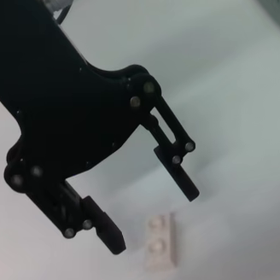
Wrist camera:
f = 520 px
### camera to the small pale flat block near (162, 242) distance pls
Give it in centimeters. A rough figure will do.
30 cm

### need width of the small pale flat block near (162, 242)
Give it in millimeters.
19 mm

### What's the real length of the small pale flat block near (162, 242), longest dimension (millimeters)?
32 mm

